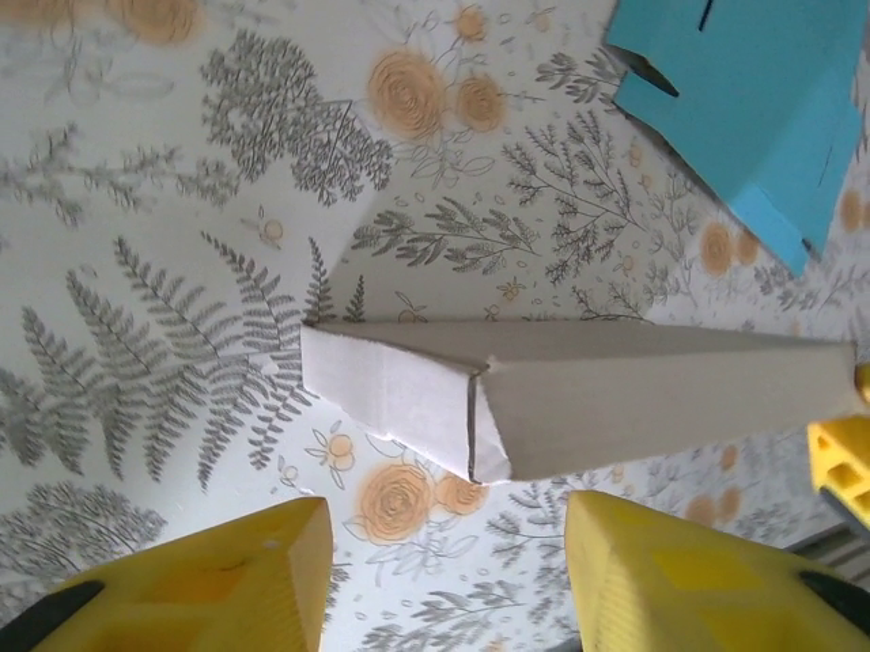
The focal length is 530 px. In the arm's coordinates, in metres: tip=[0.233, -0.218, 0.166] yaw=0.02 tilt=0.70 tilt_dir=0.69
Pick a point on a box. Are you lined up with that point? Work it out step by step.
Box: pixel (499, 401)
Spot straight below the gripper: (249, 401)
Gap right in the image ≈ 0.024 m
Gap up in the image ≈ 0.016 m
Image right, in the arm's axes = (cos(yaw), sin(yaw)) = (cos(0.02), sin(0.02)) = (1.000, 0.020)
Image up, in the arm's axes = (-sin(yaw), cos(yaw)) = (-0.020, 1.000)
Move = gap right * image right + gap up * image up = 0.024 * (1.000, 0.020) + 0.016 * (-0.020, 1.000) = (0.024, 0.016) m
New position = tip + move = (0.233, -0.218) + (0.024, 0.016) = (0.257, -0.202) m
Distance to move = sqrt(0.024^2 + 0.016^2) = 0.029 m
Lined up (within 0.02 m)? 0.029 >= 0.02, so no
